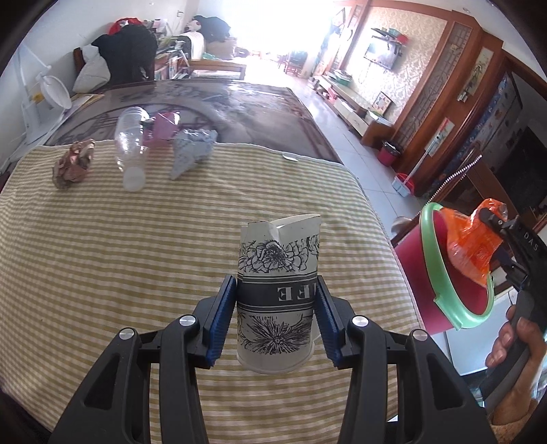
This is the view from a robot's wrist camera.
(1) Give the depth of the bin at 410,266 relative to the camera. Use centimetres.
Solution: 26.9 centimetres
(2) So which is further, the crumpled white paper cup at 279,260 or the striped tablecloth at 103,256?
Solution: the striped tablecloth
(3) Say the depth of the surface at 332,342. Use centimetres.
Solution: 7.2 centimetres
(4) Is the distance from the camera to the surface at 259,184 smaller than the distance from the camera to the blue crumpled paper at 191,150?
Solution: no
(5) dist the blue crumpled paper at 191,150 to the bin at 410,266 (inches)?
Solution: 13.9 inches
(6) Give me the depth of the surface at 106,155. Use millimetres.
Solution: 252 millimetres
